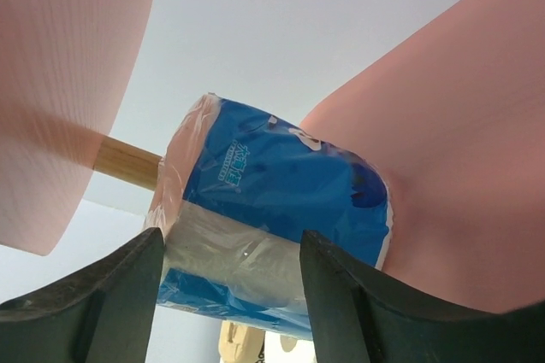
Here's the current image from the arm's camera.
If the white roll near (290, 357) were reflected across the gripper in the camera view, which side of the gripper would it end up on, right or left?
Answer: left
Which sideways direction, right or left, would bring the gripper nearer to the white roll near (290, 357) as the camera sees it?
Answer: right
